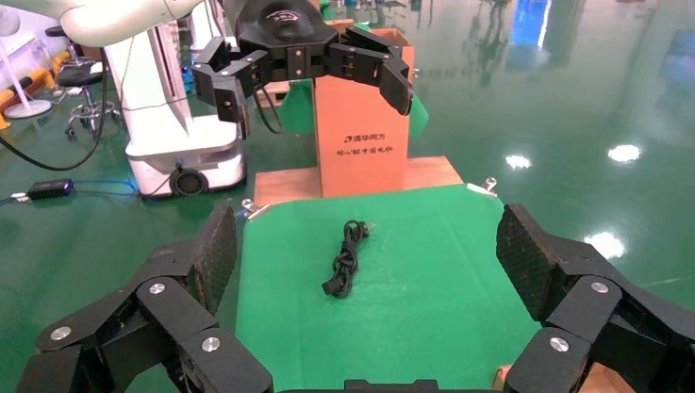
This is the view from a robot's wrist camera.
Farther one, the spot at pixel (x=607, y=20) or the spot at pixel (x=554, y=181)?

spot at pixel (x=607, y=20)

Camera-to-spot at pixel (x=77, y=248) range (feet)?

6

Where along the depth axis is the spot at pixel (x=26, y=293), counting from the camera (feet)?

5

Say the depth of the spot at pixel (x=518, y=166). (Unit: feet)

7

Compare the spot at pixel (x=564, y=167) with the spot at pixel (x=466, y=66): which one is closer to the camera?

spot at pixel (x=564, y=167)

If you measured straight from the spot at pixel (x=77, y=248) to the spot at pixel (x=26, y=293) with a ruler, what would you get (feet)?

1

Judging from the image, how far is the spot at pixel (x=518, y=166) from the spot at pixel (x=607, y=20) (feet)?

11

